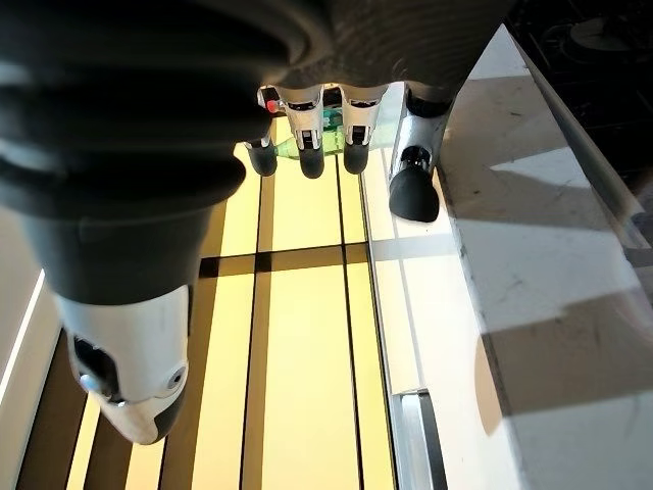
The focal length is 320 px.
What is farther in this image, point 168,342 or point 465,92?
point 465,92

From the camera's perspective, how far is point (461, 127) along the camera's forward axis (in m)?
0.132

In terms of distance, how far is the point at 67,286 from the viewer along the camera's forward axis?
49 mm

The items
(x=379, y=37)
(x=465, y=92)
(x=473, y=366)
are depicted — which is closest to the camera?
(x=379, y=37)

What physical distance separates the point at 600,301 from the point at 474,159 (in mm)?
63

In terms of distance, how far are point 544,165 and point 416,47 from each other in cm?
8.2

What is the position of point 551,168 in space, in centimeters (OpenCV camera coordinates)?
(8.8, -3.3, 11.8)

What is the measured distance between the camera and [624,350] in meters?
0.078

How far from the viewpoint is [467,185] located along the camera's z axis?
0.394ft

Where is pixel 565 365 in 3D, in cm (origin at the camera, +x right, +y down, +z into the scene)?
(6.6, 2.7, 8.3)

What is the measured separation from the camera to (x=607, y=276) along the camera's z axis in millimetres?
95

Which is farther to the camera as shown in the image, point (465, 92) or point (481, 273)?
point (465, 92)

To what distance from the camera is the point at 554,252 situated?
4.18 inches

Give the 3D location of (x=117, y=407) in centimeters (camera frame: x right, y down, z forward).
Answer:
(-4.0, 3.0, 6.7)

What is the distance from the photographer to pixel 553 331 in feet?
0.288

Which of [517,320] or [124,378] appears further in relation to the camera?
[517,320]

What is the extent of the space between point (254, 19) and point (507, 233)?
0.338 feet

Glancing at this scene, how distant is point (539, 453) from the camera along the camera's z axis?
7.4cm

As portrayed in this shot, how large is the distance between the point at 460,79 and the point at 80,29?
3.35 inches

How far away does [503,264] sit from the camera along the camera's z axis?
104 millimetres

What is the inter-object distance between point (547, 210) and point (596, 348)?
0.165 ft

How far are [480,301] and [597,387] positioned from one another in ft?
0.113

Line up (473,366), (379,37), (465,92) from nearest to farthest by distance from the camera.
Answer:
(379,37)
(473,366)
(465,92)
